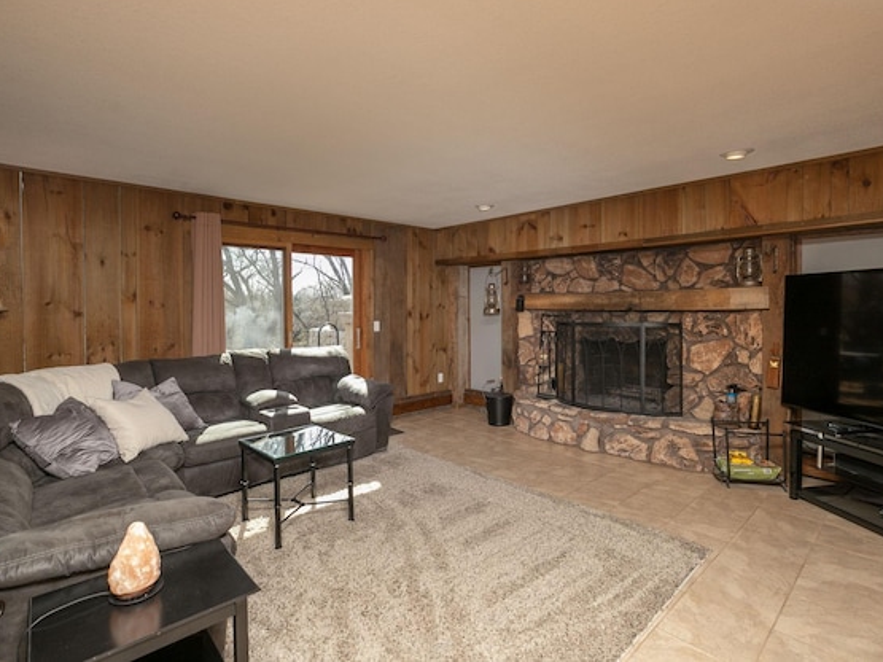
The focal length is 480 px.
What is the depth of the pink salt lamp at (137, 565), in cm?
140.1
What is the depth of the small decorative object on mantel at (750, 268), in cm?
390.8
